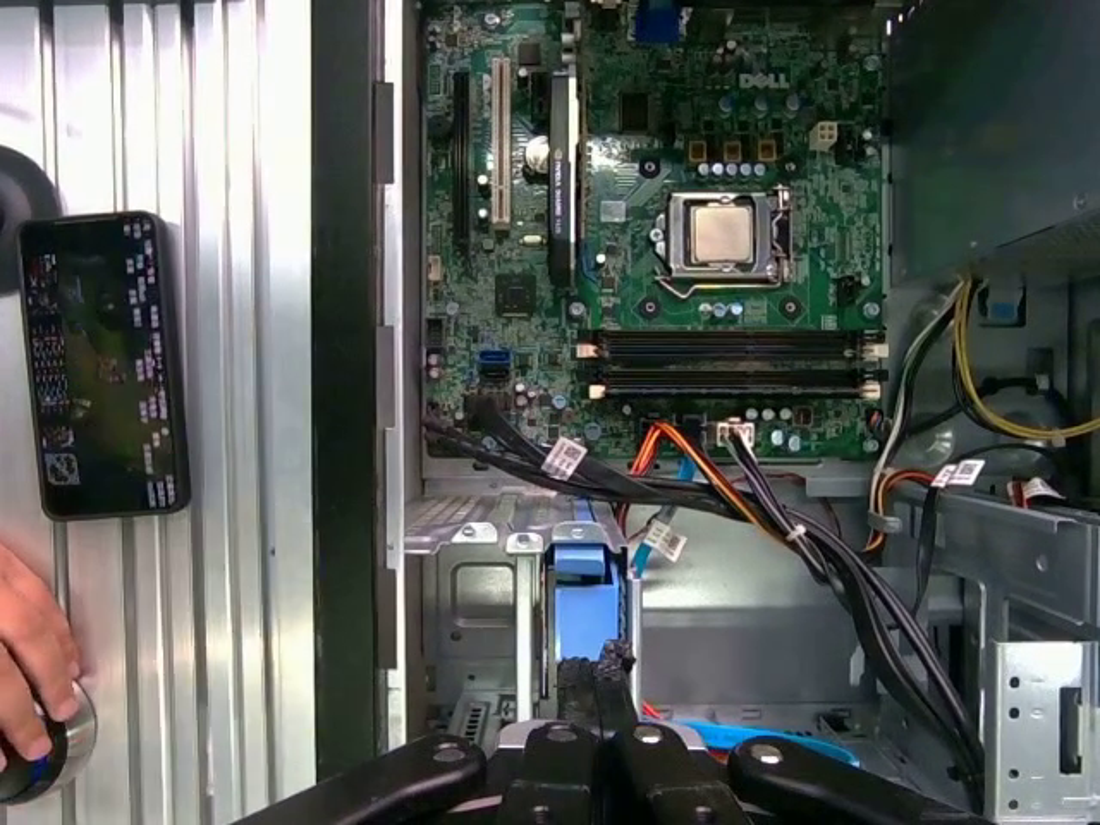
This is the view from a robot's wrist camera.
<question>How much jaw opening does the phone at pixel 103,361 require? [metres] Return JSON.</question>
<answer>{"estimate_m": 0.085}</answer>
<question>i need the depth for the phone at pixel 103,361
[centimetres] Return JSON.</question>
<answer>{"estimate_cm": 36.8}</answer>
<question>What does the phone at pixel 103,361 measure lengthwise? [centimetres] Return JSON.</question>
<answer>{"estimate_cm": 16.5}</answer>
